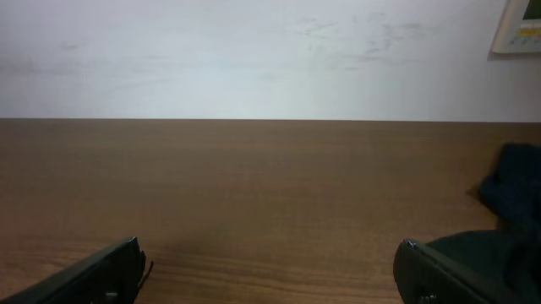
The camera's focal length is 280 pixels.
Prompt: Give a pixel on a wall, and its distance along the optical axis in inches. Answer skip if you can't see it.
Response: (253, 51), 22.4 inches

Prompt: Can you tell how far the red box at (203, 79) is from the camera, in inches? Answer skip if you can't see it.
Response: skip

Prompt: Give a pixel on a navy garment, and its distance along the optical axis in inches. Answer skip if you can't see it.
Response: (511, 182), 14.2 inches

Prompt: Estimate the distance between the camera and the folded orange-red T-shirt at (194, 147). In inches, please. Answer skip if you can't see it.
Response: skip

